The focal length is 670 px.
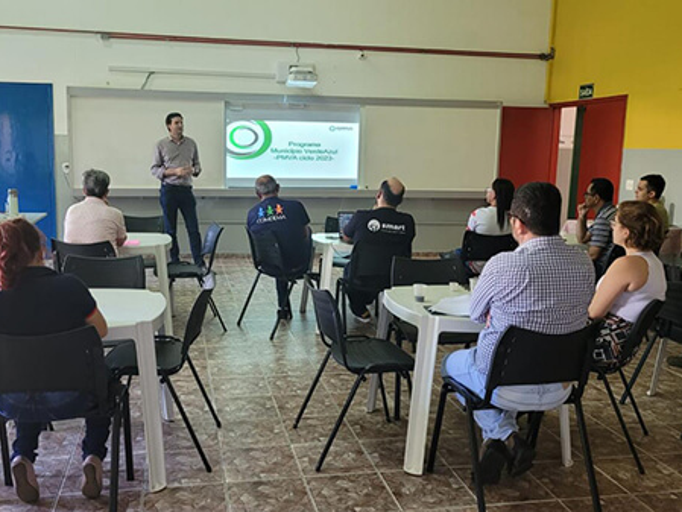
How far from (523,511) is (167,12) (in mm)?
6955

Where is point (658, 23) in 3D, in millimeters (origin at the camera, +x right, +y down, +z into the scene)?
(3200, -2347, 6954)

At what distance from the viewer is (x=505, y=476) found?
297 cm

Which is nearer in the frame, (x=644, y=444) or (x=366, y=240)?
(x=644, y=444)

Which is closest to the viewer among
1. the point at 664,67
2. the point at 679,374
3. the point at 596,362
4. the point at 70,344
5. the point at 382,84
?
the point at 70,344

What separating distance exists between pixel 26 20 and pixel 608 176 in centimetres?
698

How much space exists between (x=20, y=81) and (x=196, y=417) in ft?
18.9

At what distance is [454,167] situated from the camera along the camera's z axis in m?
8.92

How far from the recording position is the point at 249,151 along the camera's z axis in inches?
326

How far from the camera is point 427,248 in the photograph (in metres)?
9.09

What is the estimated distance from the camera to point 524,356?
2.46 metres

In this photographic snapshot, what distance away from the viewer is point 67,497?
2.61 meters

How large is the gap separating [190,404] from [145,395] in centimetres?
101

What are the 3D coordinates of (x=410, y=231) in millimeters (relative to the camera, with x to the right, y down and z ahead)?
(475, -166, 4620)

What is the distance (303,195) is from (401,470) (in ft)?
19.1

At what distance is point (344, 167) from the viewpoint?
8646 mm

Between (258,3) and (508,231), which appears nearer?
(508,231)

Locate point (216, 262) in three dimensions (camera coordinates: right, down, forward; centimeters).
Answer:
(-152, 7, 811)

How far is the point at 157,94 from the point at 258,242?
360 cm

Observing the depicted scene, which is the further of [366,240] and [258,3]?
[258,3]

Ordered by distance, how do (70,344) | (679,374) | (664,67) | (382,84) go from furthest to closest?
(382,84), (664,67), (679,374), (70,344)

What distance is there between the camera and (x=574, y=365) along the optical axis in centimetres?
255

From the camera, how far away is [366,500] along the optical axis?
2714mm
